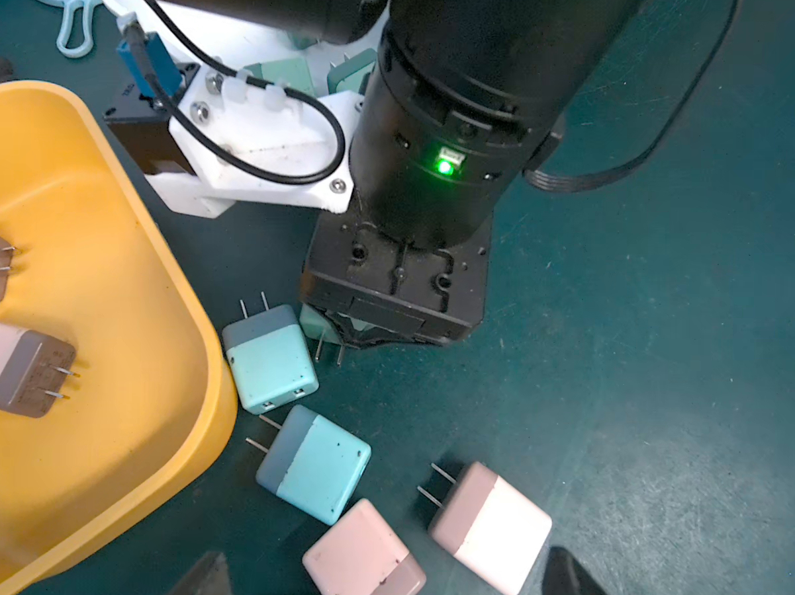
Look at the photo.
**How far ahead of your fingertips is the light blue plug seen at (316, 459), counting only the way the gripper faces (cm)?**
9.5

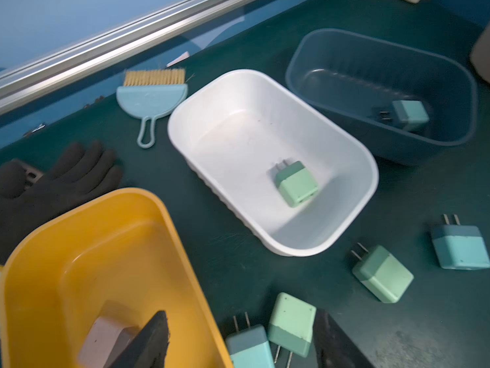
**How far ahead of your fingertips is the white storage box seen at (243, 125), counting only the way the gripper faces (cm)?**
28.2

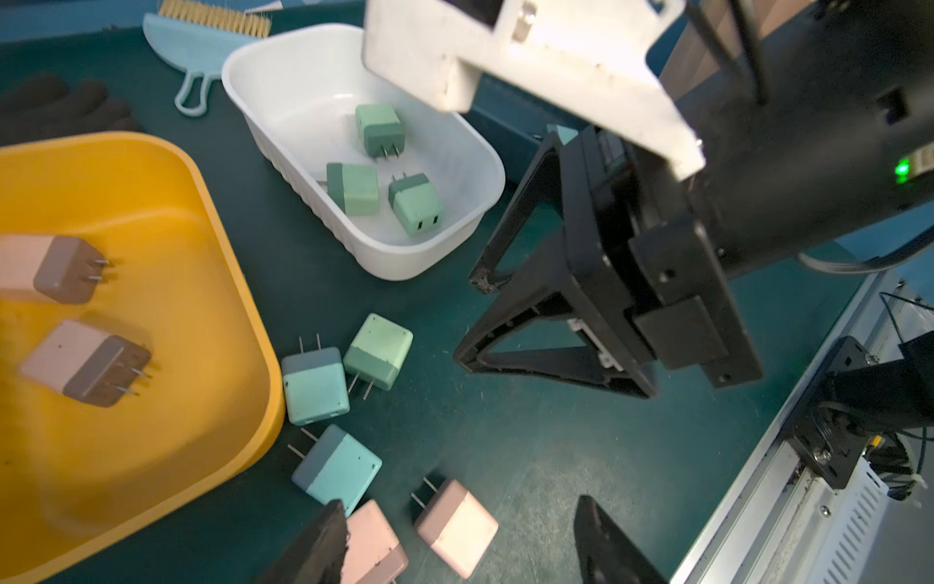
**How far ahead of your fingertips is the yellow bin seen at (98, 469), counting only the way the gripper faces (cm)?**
7.8

